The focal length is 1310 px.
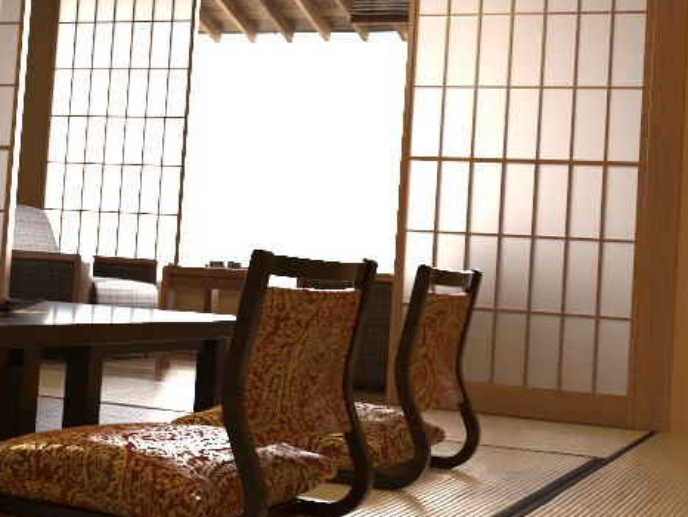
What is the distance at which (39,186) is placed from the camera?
7.96 meters

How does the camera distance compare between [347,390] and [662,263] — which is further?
[662,263]

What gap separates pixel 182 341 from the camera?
3.81 metres

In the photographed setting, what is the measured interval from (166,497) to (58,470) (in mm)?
253

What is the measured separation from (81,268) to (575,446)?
2891 millimetres

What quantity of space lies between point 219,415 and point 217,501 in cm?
92

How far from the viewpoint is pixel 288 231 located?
1400cm

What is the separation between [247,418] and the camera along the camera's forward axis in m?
2.38

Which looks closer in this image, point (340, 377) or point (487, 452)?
point (340, 377)

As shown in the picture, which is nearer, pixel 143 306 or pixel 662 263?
pixel 662 263

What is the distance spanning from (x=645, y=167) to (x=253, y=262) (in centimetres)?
298

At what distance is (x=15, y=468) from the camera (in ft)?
8.28

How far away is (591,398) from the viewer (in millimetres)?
5037

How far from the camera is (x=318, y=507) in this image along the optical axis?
2763mm

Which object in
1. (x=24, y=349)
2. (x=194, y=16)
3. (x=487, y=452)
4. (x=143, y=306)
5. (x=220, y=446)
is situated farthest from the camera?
(x=194, y=16)

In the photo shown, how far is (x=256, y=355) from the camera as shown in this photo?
2.40 metres

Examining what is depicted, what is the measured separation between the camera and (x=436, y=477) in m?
3.43

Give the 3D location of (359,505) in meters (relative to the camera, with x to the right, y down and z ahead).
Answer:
(0.03, 0.51, 2.74)

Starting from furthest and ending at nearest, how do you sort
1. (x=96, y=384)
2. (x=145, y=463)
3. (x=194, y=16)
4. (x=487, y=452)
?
1. (x=194, y=16)
2. (x=487, y=452)
3. (x=96, y=384)
4. (x=145, y=463)

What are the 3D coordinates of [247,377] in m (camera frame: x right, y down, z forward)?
(-0.18, 0.22, 2.39)

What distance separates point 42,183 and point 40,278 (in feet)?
5.65

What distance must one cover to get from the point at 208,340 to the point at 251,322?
1.64m

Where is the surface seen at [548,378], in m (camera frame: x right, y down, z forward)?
(1.25, 0.73, 8.07)
